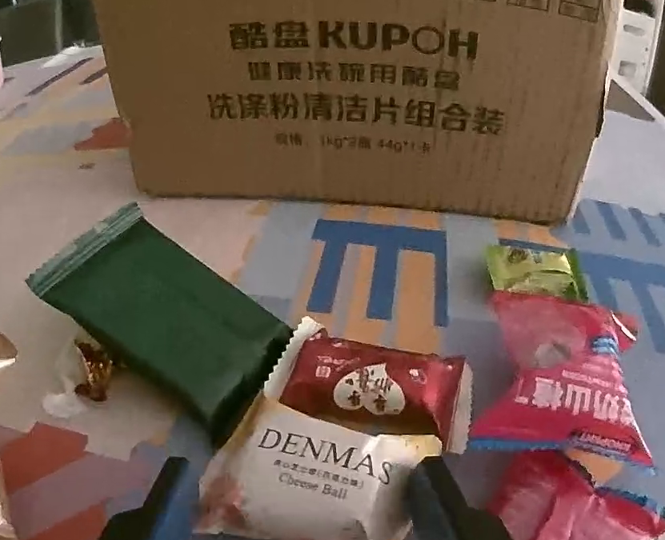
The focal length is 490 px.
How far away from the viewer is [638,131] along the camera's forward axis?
352 mm

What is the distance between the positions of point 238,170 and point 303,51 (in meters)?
0.07

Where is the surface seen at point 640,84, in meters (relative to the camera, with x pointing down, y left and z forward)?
(-1.361, -2.138, 2.788)

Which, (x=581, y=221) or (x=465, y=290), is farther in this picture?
(x=581, y=221)

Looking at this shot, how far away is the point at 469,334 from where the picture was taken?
0.18 metres

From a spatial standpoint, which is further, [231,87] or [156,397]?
[231,87]

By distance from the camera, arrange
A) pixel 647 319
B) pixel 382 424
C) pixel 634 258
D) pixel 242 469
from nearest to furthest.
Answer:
pixel 242 469 < pixel 382 424 < pixel 647 319 < pixel 634 258

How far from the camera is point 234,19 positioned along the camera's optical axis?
185 mm

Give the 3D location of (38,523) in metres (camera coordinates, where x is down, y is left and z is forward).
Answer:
(0.076, 0.091, 0.117)

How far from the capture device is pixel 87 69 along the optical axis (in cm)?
53.9

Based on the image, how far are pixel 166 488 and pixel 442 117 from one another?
0.18 metres

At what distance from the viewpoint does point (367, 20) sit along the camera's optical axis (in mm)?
179

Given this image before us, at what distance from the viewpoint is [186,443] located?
0.14 m

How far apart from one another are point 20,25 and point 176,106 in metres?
0.81

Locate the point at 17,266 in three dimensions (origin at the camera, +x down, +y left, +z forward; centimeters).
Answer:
(-0.6, 16.2, 21.9)

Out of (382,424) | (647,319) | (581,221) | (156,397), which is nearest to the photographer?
(382,424)

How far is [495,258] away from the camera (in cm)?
19.6

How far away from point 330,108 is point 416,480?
0.16 m

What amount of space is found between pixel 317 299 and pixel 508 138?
0.11 m

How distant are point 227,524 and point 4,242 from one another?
224 mm

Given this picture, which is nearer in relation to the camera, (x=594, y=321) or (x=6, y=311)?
(x=594, y=321)

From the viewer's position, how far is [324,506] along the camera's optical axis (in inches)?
4.02

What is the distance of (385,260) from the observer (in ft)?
0.69
